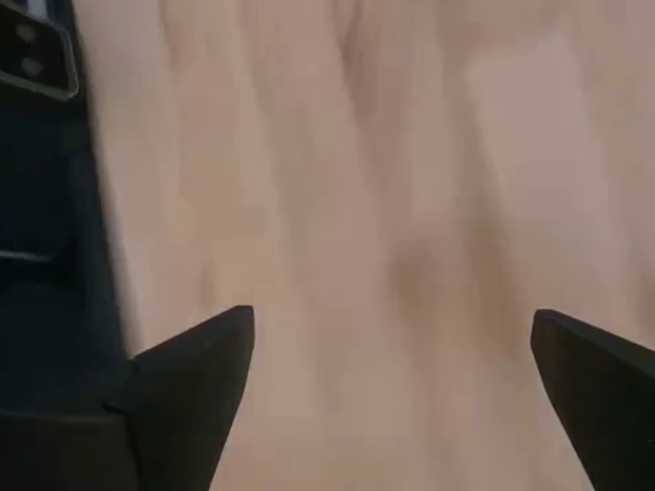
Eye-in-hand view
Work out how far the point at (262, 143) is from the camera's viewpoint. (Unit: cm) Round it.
around 22 centimetres
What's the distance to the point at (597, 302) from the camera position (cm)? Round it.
around 16 centimetres
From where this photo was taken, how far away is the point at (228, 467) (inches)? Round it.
around 9 inches
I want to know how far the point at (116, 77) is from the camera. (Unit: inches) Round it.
around 10 inches
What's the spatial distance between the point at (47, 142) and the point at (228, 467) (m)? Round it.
around 0.21 metres
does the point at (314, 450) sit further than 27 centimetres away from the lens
no
